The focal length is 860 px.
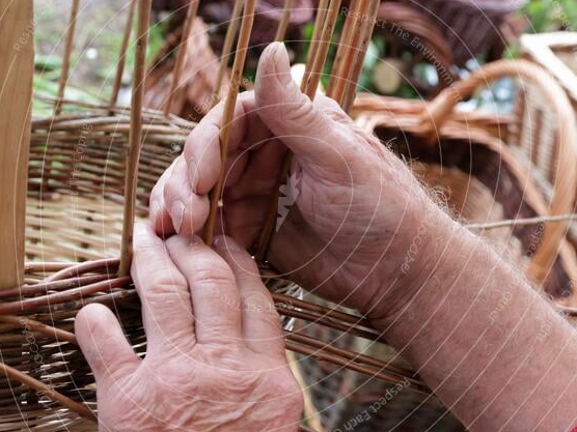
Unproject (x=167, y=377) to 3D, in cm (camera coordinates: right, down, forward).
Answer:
(-5, 7, 36)

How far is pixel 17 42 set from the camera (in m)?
0.31

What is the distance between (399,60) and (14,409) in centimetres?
112

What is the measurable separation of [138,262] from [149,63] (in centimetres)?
81

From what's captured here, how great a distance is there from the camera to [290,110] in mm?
379

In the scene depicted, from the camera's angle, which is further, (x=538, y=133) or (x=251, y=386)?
(x=538, y=133)

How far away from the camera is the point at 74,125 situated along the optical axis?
64 cm

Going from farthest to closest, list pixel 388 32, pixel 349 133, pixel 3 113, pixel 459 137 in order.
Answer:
pixel 388 32, pixel 459 137, pixel 349 133, pixel 3 113

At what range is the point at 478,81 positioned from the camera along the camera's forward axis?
37.7 inches

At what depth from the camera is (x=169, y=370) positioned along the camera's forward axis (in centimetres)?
36

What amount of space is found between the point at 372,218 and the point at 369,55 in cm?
84

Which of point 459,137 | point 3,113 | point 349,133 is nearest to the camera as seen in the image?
point 3,113

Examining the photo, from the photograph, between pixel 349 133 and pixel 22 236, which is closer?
pixel 22 236

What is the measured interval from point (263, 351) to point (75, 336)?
0.08 m

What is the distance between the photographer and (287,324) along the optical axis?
46 cm

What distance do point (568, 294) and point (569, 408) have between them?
0.45m

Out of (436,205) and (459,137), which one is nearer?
(436,205)

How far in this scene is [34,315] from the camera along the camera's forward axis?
352mm

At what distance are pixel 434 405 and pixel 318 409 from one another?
0.12 m

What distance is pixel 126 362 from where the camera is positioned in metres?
0.36

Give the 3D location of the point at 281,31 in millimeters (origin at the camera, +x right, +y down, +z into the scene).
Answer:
(-3, -95, 441)

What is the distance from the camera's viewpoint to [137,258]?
0.38 meters

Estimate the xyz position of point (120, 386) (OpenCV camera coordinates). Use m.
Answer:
(-0.07, 0.07, 0.36)
